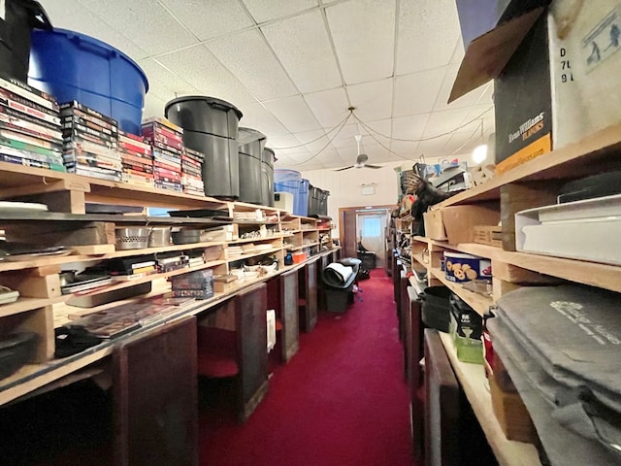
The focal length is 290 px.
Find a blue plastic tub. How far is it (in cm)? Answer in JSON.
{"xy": [88, 75], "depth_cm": 123.7}
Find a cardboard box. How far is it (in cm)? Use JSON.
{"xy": [512, 415], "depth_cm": 82.1}
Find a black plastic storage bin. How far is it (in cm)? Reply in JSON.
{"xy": [211, 140], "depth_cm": 178.9}
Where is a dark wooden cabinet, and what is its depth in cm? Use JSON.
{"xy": [251, 347], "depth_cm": 190.3}
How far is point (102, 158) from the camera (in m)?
1.239
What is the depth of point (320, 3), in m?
1.887
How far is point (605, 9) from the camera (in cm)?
62.4
